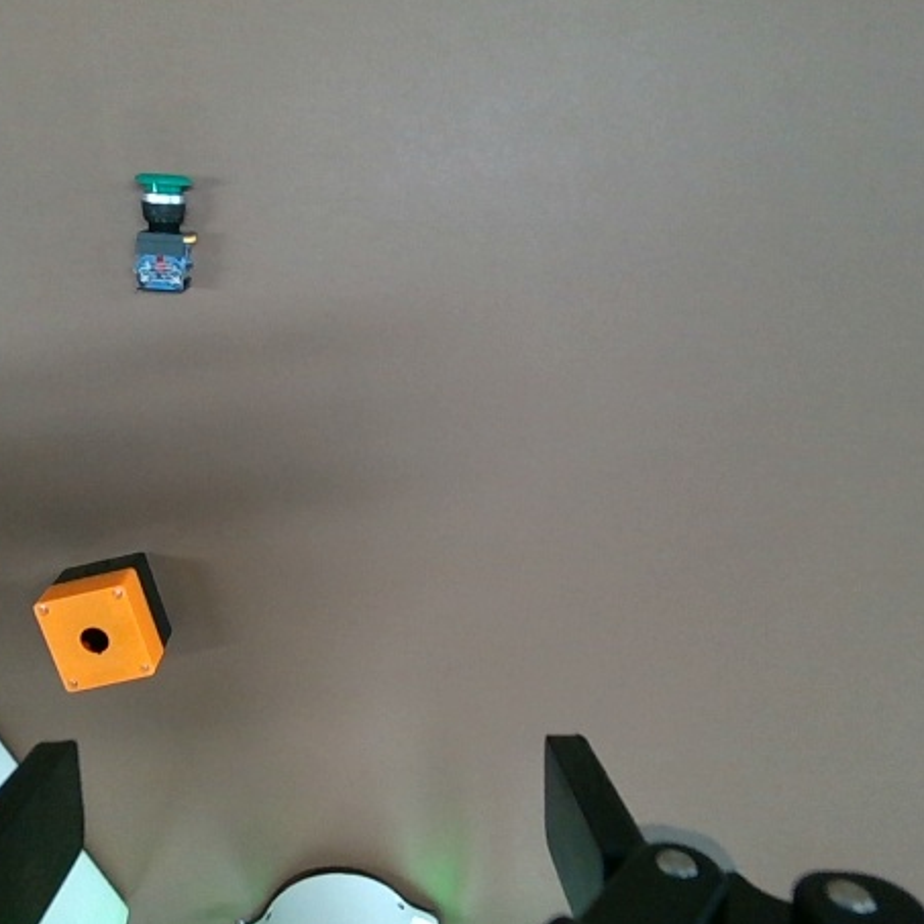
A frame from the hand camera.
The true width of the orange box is 88 mm.
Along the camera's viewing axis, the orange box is 592 mm out.
